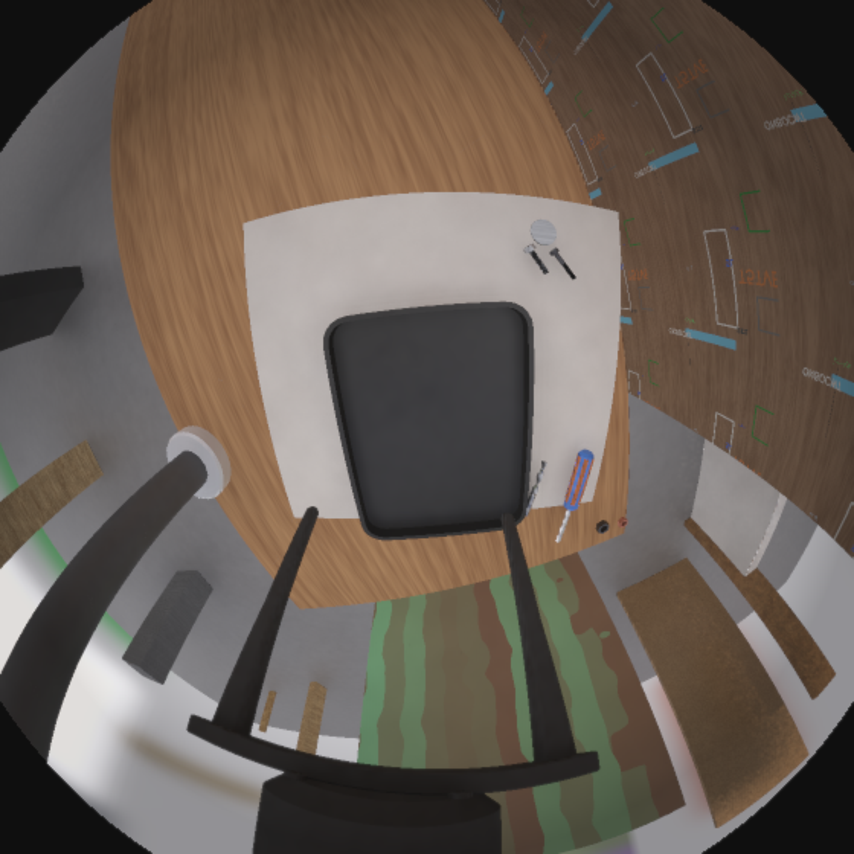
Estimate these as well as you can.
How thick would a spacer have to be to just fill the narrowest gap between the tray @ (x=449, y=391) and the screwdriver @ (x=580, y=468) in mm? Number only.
48
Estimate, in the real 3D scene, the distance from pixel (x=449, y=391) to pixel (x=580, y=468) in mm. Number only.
162
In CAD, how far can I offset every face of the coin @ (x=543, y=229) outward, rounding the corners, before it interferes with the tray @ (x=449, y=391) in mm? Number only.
63
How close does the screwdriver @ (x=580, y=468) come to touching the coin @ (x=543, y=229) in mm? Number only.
208
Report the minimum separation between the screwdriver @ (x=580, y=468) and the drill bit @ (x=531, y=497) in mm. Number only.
32
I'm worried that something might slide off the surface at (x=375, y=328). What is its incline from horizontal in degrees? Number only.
0
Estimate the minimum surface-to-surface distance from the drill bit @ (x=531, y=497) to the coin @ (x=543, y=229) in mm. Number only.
213
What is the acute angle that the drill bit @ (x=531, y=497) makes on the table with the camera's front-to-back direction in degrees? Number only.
11
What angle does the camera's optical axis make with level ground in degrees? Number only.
68
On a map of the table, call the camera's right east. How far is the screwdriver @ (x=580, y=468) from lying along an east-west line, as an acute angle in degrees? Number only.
87
